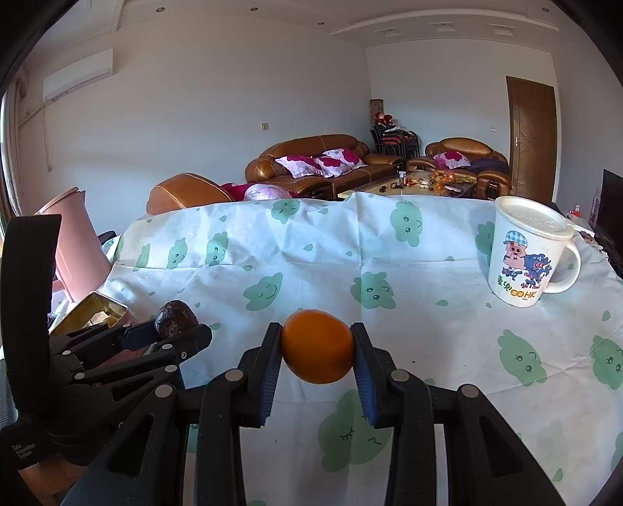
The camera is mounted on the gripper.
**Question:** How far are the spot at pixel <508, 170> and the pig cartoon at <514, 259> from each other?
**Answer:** About 140.2 in

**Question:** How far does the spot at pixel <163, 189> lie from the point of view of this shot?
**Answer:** About 46.8 in

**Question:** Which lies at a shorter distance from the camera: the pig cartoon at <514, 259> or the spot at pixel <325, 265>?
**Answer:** The pig cartoon at <514, 259>

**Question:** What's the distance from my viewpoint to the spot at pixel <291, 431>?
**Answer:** About 5.1 in

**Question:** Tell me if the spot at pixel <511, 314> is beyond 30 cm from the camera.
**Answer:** No

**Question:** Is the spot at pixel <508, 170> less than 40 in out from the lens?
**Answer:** No

